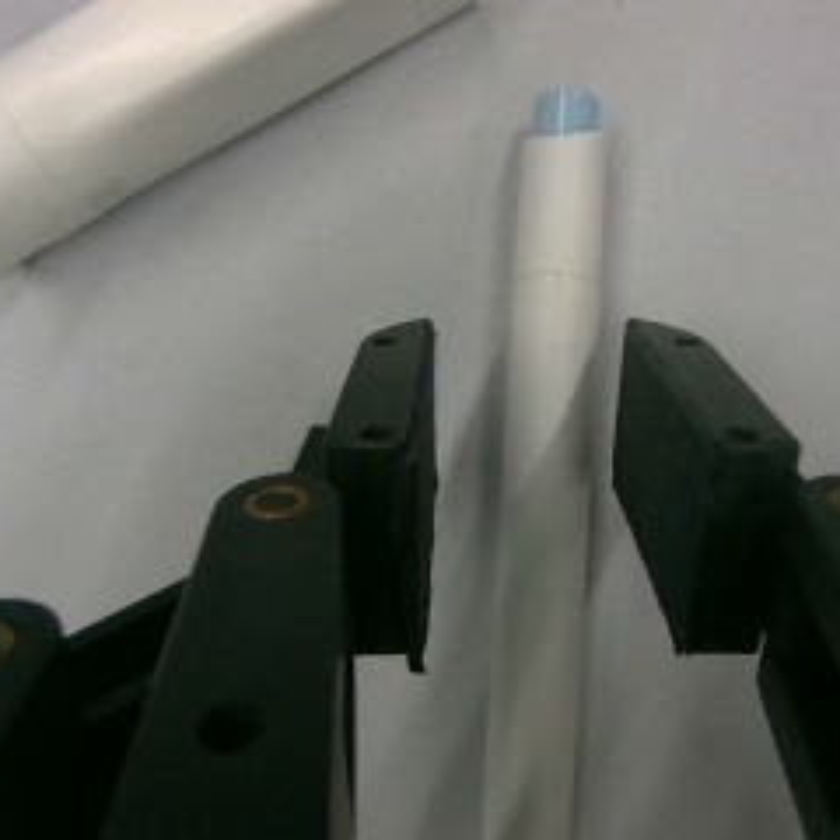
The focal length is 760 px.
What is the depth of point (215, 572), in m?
0.063
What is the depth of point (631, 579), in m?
0.116
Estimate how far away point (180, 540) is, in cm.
12.0
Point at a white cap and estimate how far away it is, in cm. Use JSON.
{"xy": [117, 106], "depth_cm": 10.6}
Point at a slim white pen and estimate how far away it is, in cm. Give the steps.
Location: (547, 474)
Opposite edges: (503, 462), (594, 467)
Size in the image = √((594 − 503)² + (467 − 462)²) = 91 px
True size ≈ 1.3 cm
Depth = focal length × true size / size in the image = 760 × 1.3 / 91 = 10.9 cm
